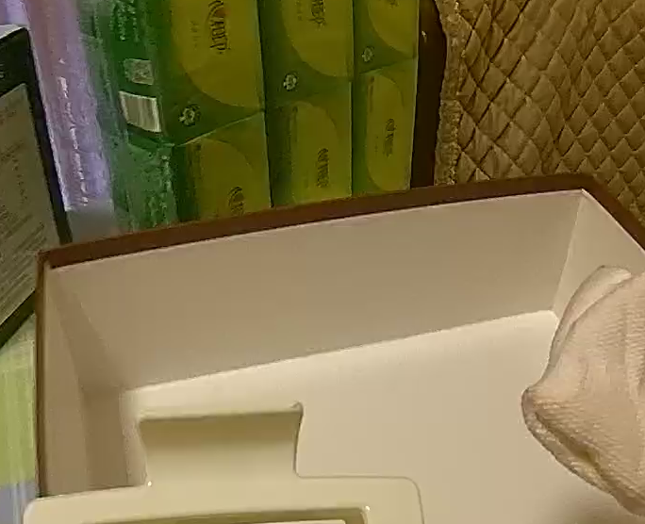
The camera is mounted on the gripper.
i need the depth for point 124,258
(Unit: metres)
Point 124,258 sits about 0.373 meters away.
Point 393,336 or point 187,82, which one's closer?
Point 187,82, I think.
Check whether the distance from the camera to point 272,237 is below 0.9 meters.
yes
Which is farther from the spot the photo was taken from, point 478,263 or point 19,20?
Point 19,20 is more distant.
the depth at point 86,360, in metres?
Maybe 0.405 meters.
